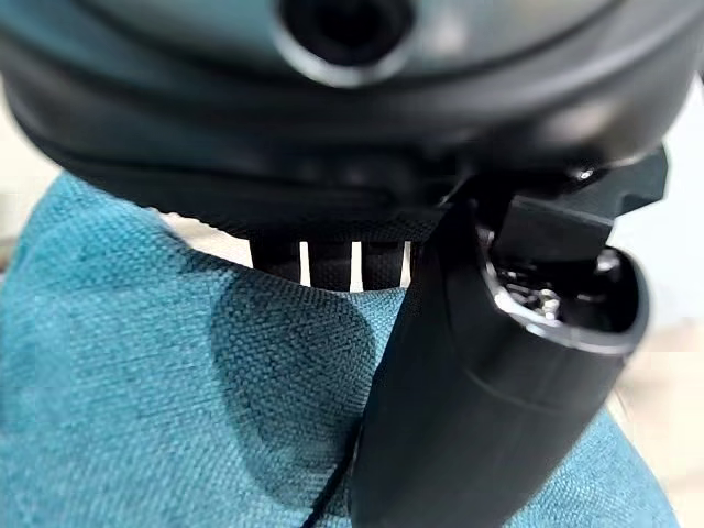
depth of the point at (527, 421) roughly 60 millimeters
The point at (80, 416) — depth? roughly 80 millimeters
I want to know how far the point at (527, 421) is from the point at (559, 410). roughly 6 millimeters
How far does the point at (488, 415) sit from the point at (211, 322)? roughly 65 millimeters
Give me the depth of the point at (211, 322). roughly 82 millimeters
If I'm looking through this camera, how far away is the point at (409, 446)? roughly 72 millimeters
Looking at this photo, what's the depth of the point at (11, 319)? roughly 83 millimeters
